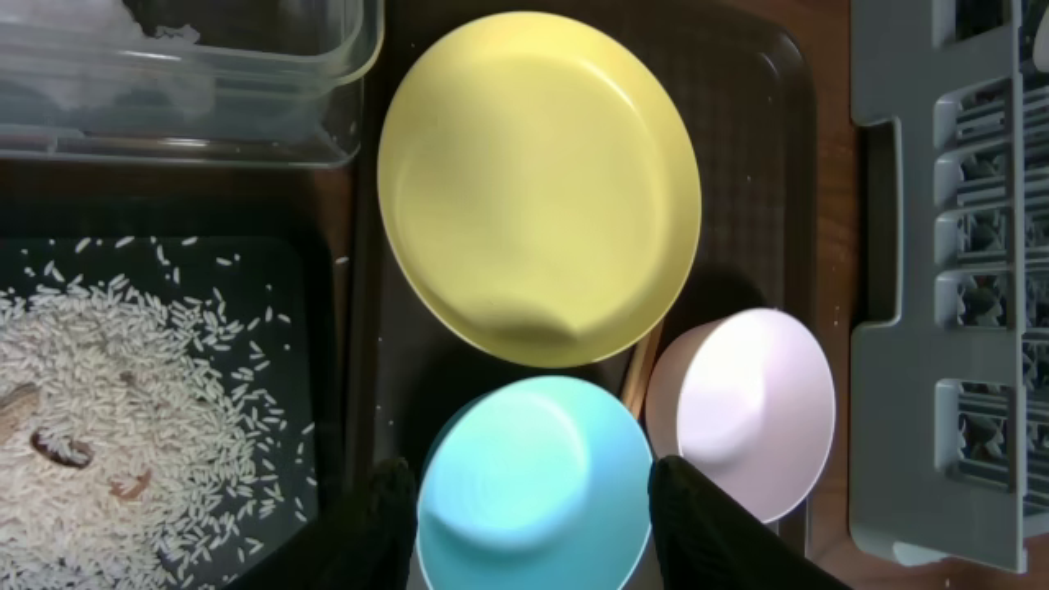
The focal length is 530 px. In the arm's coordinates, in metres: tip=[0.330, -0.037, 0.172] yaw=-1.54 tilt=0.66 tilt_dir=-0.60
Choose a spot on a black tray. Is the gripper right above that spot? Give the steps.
Black tray: pixel (723, 58)
Going straight down, the gripper lands at: (373, 384)
Error right in the image ≈ 0.218 m
Error up in the image ≈ 0.208 m
Image right, in the arm's axes = (cos(yaw), sin(yaw)) = (cos(-1.54), sin(-1.54)) = (0.031, -1.000)
Image up, in the arm's axes = (-sin(yaw), cos(yaw)) = (1.000, 0.031)
Move = error right * image right + error up * image up = 0.218 * (0.031, -1.000) + 0.208 * (1.000, 0.031) = (0.215, -0.212) m
Target = tip + move = (0.330, -0.037) + (0.215, -0.212) = (0.545, -0.249) m
Distance to move = sqrt(0.215^2 + (-0.212)^2) = 0.302 m
Lined up (within 0.02 m)? 0.302 >= 0.02, so no
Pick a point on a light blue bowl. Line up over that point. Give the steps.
Light blue bowl: pixel (533, 497)
Going straight down, the gripper lands at: (373, 384)
Error right in the image ≈ 0.086 m
Error up in the image ≈ -0.064 m
Image right, in the arm's axes = (cos(yaw), sin(yaw)) = (cos(-1.54), sin(-1.54)) = (0.031, -1.000)
Image up, in the arm's axes = (-sin(yaw), cos(yaw)) = (1.000, 0.031)
Move = error right * image right + error up * image up = 0.086 * (0.031, -1.000) + (-0.064) * (1.000, 0.031) = (-0.061, -0.088) m
Target = tip + move = (0.330, -0.037) + (-0.061, -0.088) = (0.269, -0.125) m
Distance to move = sqrt((-0.061)^2 + (-0.088)^2) = 0.107 m
Already lined up (within 0.02 m)? 0.107 >= 0.02, so no
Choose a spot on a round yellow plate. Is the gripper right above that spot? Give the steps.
Round yellow plate: pixel (541, 174)
Going straight down, the gripper lands at: (373, 384)
Error right in the image ≈ 0.086 m
Error up in the image ≈ 0.112 m
Image right, in the arm's axes = (cos(yaw), sin(yaw)) = (cos(-1.54), sin(-1.54)) = (0.031, -1.000)
Image up, in the arm's axes = (-sin(yaw), cos(yaw)) = (1.000, 0.031)
Move = error right * image right + error up * image up = 0.086 * (0.031, -1.000) + 0.112 * (1.000, 0.031) = (0.115, -0.083) m
Target = tip + move = (0.330, -0.037) + (0.115, -0.083) = (0.445, -0.120) m
Distance to move = sqrt(0.115^2 + (-0.083)^2) = 0.142 m
Lined up (within 0.02 m)? 0.142 >= 0.02, so no
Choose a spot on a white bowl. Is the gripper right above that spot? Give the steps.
White bowl: pixel (741, 385)
Going straight down, the gripper lands at: (373, 384)
Error right in the image ≈ 0.234 m
Error up in the image ≈ -0.008 m
Image right, in the arm's axes = (cos(yaw), sin(yaw)) = (cos(-1.54), sin(-1.54)) = (0.031, -1.000)
Image up, in the arm's axes = (-sin(yaw), cos(yaw)) = (1.000, 0.031)
Move = error right * image right + error up * image up = 0.234 * (0.031, -1.000) + (-0.008) * (1.000, 0.031) = (-0.001, -0.234) m
Target = tip + move = (0.330, -0.037) + (-0.001, -0.234) = (0.329, -0.271) m
Distance to move = sqrt((-0.001)^2 + (-0.234)^2) = 0.234 m
Lined up (within 0.02 m)? 0.234 >= 0.02, so no
